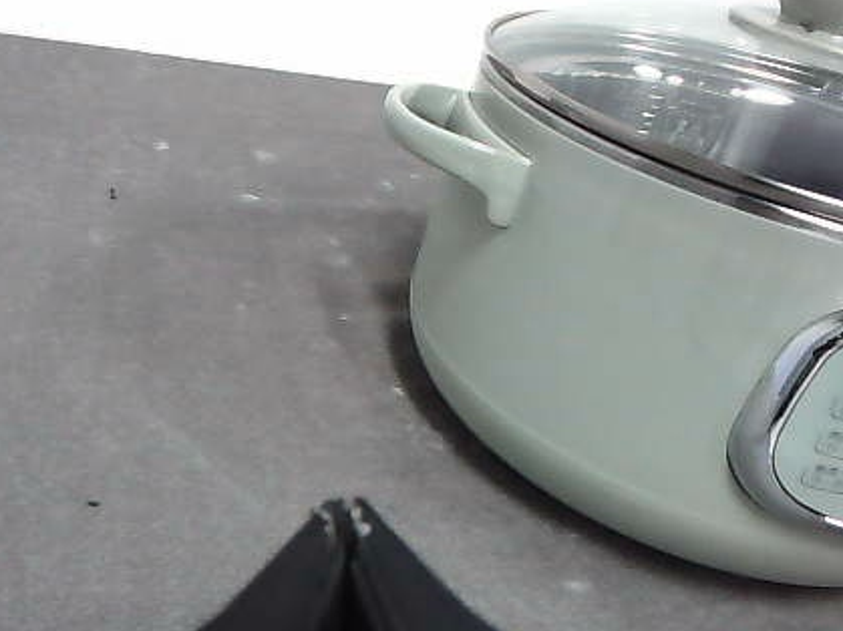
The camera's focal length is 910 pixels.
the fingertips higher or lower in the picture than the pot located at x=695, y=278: lower
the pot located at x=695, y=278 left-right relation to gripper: right
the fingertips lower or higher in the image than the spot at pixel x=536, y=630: higher
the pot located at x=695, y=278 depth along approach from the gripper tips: 14 centimetres
